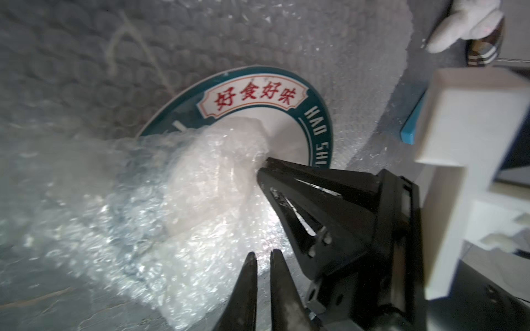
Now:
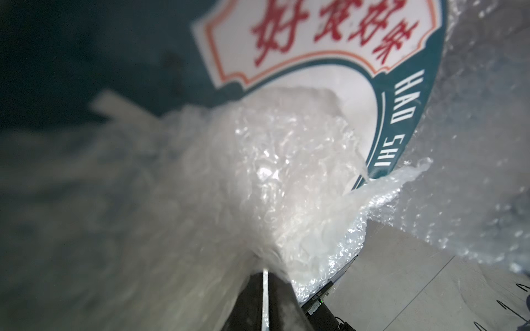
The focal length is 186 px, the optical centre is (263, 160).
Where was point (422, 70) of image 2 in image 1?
[316, 106]
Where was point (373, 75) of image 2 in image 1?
[286, 109]
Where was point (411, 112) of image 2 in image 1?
[325, 128]
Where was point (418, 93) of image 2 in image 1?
[322, 117]
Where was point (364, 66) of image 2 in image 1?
[277, 106]
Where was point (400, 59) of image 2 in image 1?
[298, 101]
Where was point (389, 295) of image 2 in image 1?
hidden
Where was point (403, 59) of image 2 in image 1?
[300, 101]
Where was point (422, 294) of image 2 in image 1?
hidden
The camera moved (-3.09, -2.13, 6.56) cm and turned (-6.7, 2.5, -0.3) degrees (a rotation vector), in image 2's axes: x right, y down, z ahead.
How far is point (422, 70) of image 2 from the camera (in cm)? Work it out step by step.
In image 1: (316, 106)
Lens distortion: small, but non-square pixels can throw off triangulation
Estimated depth ~ 7.9 cm
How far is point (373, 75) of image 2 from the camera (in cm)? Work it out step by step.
In image 1: (286, 109)
Lens distortion: small
With the camera's turn undone = (286, 109) rotated by (6.7, -2.5, 0.3) degrees = (279, 85)
Shift in x = 279 - 373 = -94 px
Pixels from centre = 279 - 263 = 16 px
Depth = (focal length * move right - pixels from centre * move ahead) / shift = (186 * (-3.09) - 16 * 6.56) / (-94) = (-574.74 - 104.96) / (-94) = -679.7 / (-94) = 7.2 cm
